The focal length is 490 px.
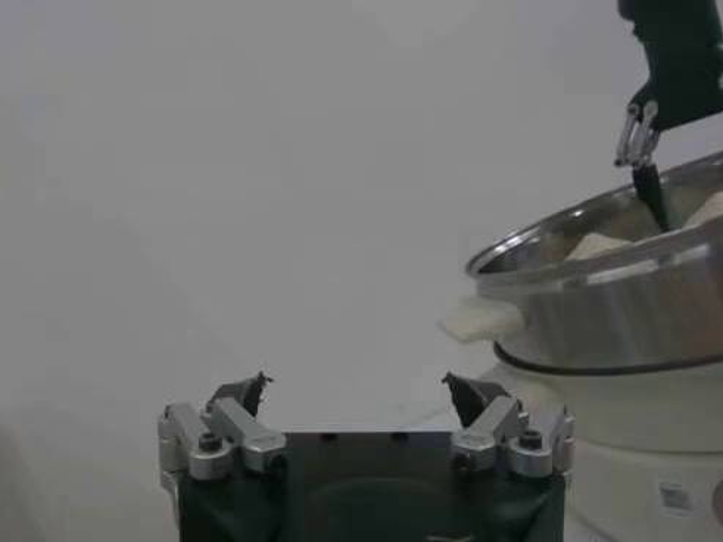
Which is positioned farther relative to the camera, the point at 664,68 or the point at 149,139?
the point at 149,139

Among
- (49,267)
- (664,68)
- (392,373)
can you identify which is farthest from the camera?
(392,373)

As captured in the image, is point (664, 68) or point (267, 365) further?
point (267, 365)

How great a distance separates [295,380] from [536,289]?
438 millimetres

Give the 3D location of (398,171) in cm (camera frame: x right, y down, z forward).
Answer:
(4.9, -13.5, 66.6)

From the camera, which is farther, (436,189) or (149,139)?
(436,189)

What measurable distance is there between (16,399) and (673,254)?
0.712 m

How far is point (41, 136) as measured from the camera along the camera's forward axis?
1.867 ft

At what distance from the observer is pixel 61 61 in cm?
56.5

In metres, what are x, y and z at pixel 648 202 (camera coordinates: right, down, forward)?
(0.260, -0.062, 0.454)

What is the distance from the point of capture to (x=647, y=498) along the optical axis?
292 millimetres

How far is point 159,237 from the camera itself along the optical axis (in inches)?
24.02

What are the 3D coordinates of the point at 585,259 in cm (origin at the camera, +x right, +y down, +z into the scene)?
(12.3, -0.6, 27.5)

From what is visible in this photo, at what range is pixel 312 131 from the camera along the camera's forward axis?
0.638m

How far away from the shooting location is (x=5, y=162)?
563mm

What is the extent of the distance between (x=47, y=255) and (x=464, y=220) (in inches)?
21.72

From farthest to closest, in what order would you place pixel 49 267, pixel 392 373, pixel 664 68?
pixel 392 373
pixel 49 267
pixel 664 68

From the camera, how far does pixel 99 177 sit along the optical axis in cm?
58.8

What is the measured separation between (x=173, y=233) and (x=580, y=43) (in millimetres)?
620

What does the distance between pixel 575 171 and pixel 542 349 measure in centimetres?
47.6

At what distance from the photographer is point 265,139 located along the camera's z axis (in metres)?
0.626

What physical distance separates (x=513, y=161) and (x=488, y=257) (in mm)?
306

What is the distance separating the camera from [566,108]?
2.299 feet
